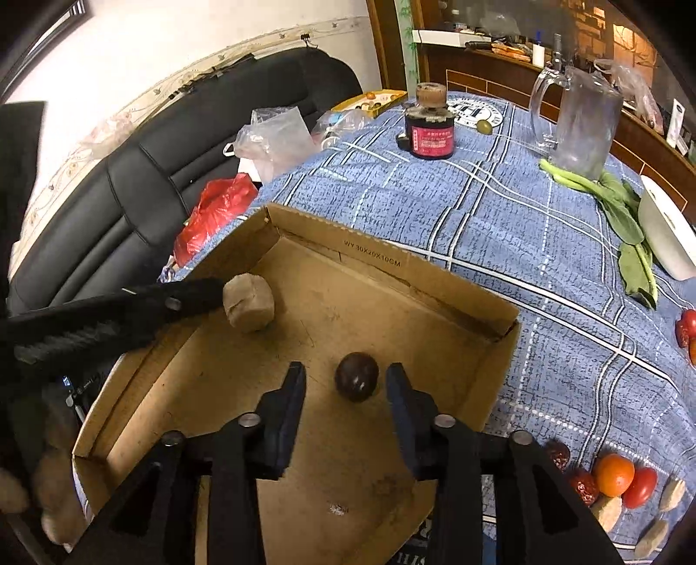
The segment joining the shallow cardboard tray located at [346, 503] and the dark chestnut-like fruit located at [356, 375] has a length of 7.5 cm.
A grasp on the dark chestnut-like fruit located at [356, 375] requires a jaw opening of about 2.4 cm.
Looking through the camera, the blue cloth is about 21.3 cm away.
